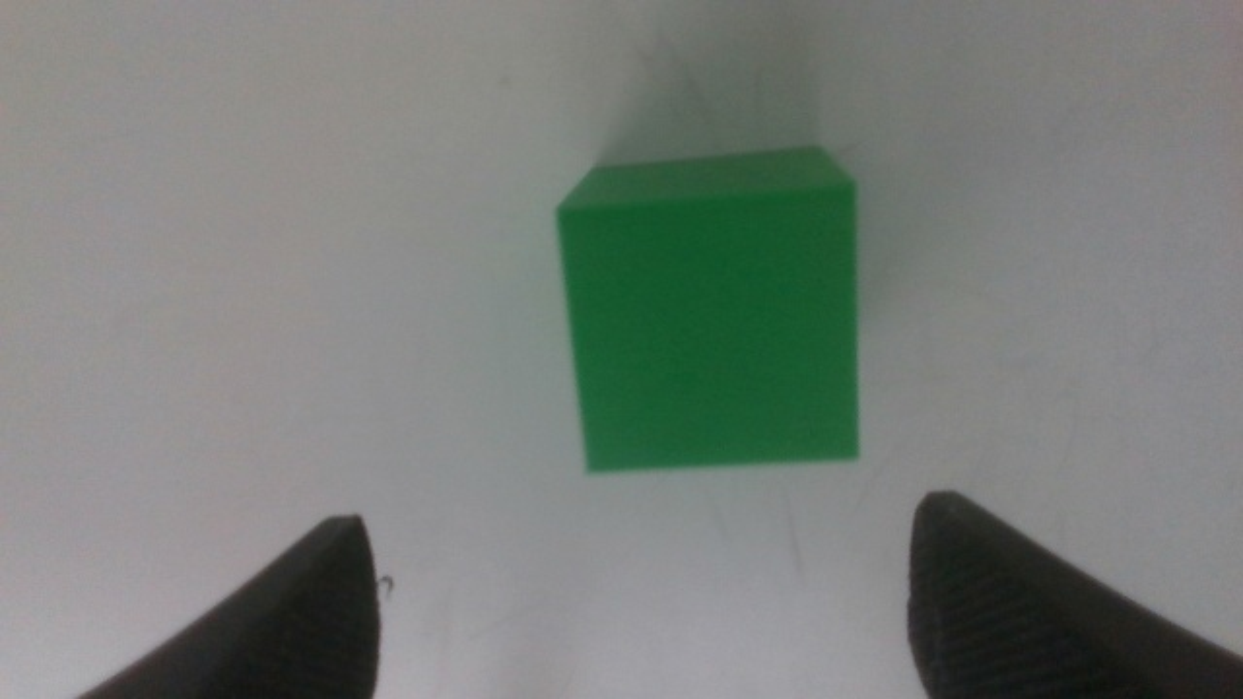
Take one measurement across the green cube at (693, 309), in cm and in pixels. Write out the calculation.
Actual span: about 4.7 cm
Opposite edges: (570, 315), (857, 302)
Span in pixels = sqrt((857 - 570)^2 + (315 - 302)^2) = 287 px
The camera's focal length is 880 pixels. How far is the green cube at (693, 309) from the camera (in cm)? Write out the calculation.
Distance from the camera = focal length * actual span / span in pixels = 880 * 4.7 / 287 = 14.4 cm
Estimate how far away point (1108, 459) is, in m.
0.198
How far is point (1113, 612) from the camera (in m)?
0.085
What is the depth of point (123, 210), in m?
0.195
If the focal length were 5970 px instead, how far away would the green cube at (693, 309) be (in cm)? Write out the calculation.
Distance from the camera = focal length * actual span / span in pixels = 5970 * 4.7 / 287 = 97.8 cm
